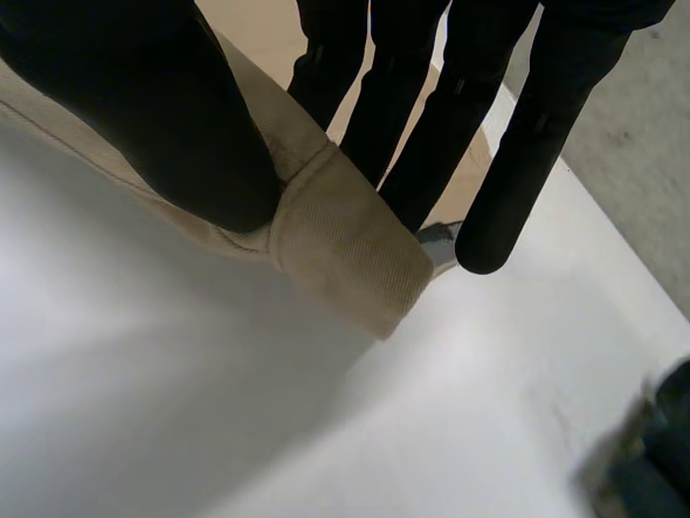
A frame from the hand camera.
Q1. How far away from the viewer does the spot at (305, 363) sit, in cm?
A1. 23.3 cm.

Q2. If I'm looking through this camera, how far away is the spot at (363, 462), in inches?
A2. It's roughly 8.7 in from the lens.

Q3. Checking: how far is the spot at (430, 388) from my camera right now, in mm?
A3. 269 mm from the camera.

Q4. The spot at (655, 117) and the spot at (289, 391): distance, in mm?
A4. About 595 mm, straight-line.

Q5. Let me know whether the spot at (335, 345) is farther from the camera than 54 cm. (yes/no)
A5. no

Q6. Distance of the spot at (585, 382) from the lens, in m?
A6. It's 0.362 m away.

